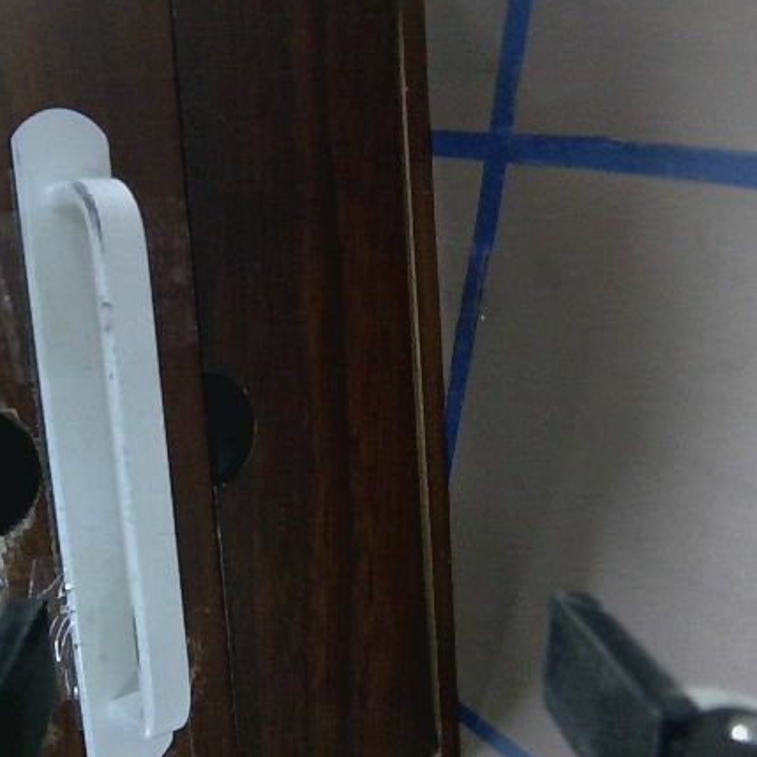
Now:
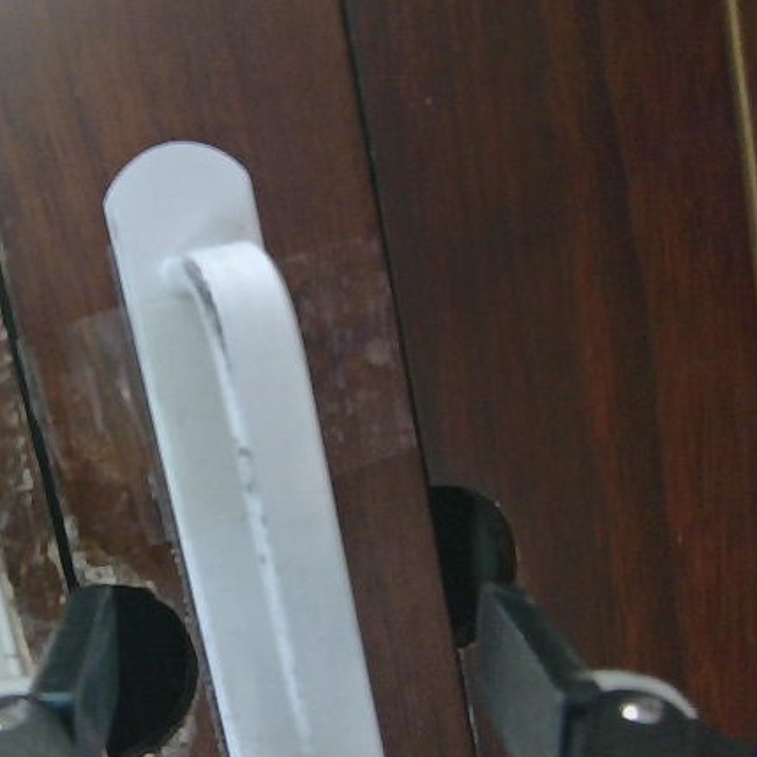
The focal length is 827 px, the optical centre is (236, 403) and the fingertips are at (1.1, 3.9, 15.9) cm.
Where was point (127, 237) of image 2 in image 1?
[26, 165]
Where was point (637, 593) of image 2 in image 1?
[327, 465]
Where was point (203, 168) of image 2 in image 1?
[80, 128]
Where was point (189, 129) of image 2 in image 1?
[71, 102]
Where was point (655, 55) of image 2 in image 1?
[357, 118]
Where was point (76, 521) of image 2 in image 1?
out of view
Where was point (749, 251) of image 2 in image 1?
[405, 252]
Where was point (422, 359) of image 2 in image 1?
[206, 286]
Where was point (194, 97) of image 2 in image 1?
[76, 82]
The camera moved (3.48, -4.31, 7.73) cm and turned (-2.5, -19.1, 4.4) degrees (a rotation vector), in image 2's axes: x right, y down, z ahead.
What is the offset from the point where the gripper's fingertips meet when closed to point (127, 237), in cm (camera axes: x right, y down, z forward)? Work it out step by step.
Same point in image 1: (26, 165)
Lens distortion: small
With the camera's turn undone = (26, 165) rotated by (2.5, 19.1, -4.4) degrees = (286, 139)
Parallax in x = 286 - 127 = 159 px
Pixels from centre = 286 - 236 = 50 px
Depth = (focal length × move right - pixels from centre × move ahead) / parallax = (827 × 3.48 - 50 × 7.73) / 159 = (2877.96 - 386.5) / 159 = 2491.46 / 159 = 15.7 cm
Right of the camera = (x - centre x) × depth / focal length = (127 - 236) × 15.7 / 827 = -2.1 cm
Down from the camera = (y - centre y) × depth / focal length = (237 - 403) × 15.7 / 827 = -3.2 cm
Offset = (right, down, depth) - fingertips = (-2.1, -3.2, 15.7) - (1.1, 3.9, 15.9) = (-3.2, -7.1, -0.2) cm
Would the fingertips close on that exact spot? no
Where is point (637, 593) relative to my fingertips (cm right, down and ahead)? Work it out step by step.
Same point in image 1: (327, 465)
Lens distortion: small
With the camera's turn undone = (327, 465) rotated by (2.5, 19.1, -4.4) degrees = (631, 414)
Parallax in y = 414 - 593 = -179 px
Pixels from centre = 414 - 403 = 11 px
Depth = (focal length × move down - pixels from centre × move ahead) / parallax = (827 × (-4.31) - 11 × 7.73) / (-179) = (-3564.37 - 85.03) / (-179) = -3649.4 / (-179) = 20.4 cm
Right of the camera = (x - centre x) × depth / focal length = (637 - 236) × 20.4 / 827 = 9.9 cm
Down from the camera = (y - centre y) × depth / focal length = (593 - 403) × 20.4 / 827 = 4.7 cm
Offset = (right, down, depth) - fingertips = (9.9, 4.7, 20.4) - (1.1, 3.9, 15.9) = (8.8, 0.8, 4.5) cm
Would the fingertips close on that exact spot? no
